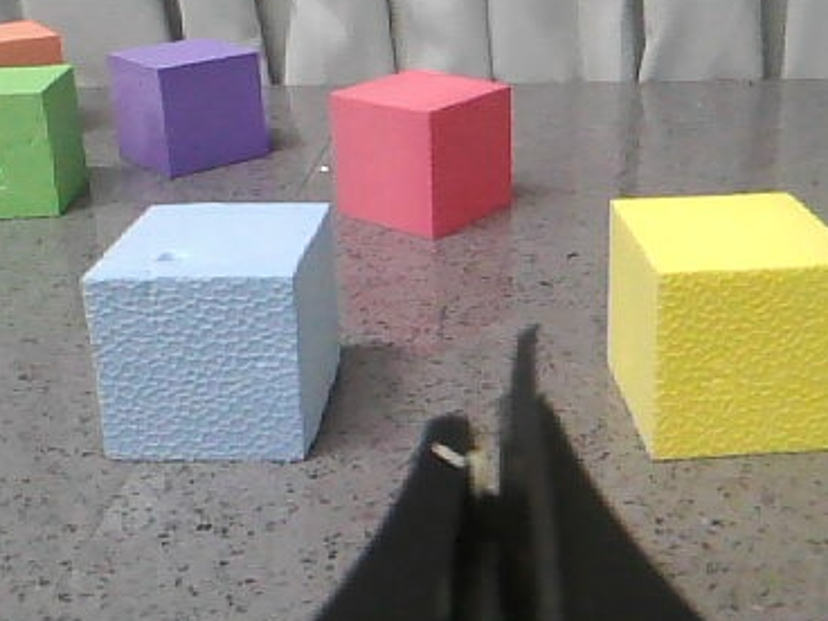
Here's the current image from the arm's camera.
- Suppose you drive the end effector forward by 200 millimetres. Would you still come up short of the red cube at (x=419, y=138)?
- Yes
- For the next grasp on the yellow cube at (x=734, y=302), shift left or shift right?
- Hmm, right.
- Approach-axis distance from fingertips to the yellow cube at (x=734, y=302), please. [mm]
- 179 millimetres or so.
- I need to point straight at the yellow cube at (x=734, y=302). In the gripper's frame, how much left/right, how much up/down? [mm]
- The gripper should go 68 millimetres to the right and 65 millimetres down.
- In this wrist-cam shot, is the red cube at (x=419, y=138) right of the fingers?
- No
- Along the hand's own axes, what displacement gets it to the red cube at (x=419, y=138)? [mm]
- Measured from the fingertips in the end effector's frame, the red cube at (x=419, y=138) lies 29 millimetres to the left, 76 millimetres down and 361 millimetres forward.
